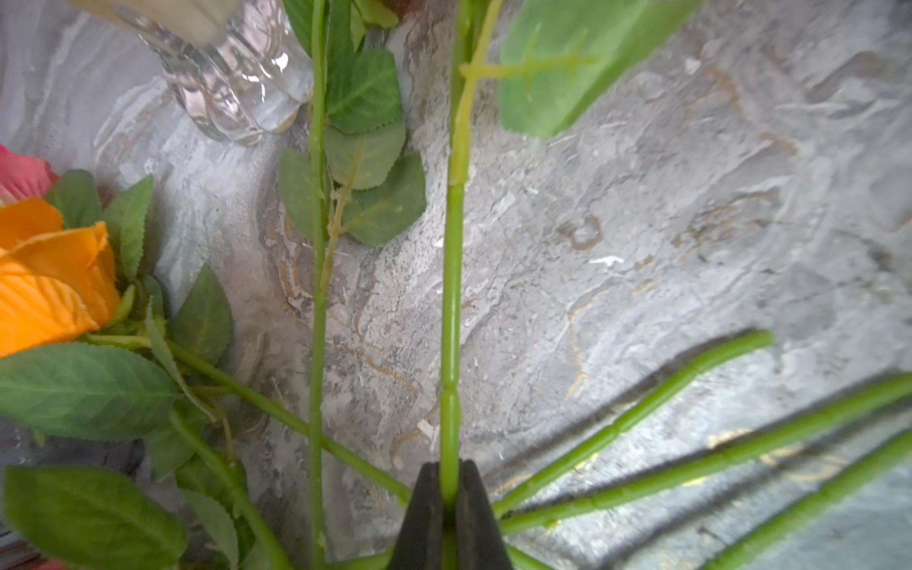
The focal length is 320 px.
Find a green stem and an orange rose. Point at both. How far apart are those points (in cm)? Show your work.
Green stem: pixel (758, 339), depth ≈ 11.5 cm
Orange rose: pixel (77, 307), depth ≈ 12.3 cm
Offset in the image plane ≈ 25.6 cm
Depth offset = 12.3 - 11.5 = 0.8 cm
Total distance = sqrt(offset in the image plane^2 + depth offset^2) = sqrt(25.6^2 + 0.8^2) = 25.6 cm
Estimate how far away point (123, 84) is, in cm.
17.9
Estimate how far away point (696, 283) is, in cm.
12.1
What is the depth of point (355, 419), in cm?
14.4
